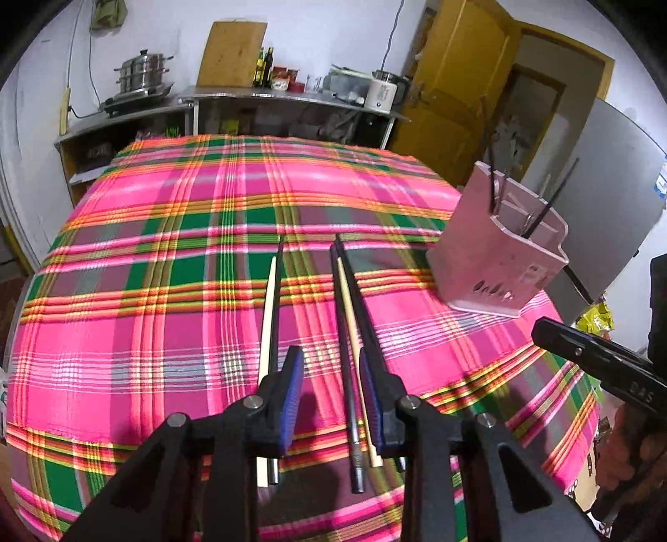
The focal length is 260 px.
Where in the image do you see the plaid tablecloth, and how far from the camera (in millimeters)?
[167, 292], 191 millimeters

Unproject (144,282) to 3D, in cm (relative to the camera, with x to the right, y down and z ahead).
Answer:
(-16.9, -0.4, 19.1)

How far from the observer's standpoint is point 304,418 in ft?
0.515

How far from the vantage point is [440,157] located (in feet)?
5.109

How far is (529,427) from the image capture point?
173 mm

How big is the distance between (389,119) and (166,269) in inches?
54.49

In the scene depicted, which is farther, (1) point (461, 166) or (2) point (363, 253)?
(1) point (461, 166)

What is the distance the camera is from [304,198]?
1.053 feet

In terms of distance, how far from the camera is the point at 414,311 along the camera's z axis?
242mm

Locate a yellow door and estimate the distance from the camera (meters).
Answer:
(459, 84), 1.086 meters

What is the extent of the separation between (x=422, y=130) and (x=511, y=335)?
60.74 inches

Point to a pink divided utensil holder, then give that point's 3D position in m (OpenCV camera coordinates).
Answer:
[500, 250], at (0.161, -0.034, 0.201)

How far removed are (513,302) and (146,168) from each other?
587 millimetres

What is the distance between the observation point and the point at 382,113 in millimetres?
1073

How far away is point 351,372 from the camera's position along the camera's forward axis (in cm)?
18.7

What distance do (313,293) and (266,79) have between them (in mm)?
1468

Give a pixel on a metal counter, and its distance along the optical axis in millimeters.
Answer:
[292, 98], 910 millimeters

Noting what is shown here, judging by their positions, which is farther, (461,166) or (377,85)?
(461,166)

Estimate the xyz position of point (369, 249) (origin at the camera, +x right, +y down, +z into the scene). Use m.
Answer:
(0.046, -0.043, 0.289)

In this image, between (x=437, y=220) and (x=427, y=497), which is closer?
(x=427, y=497)

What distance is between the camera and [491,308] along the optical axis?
267 mm
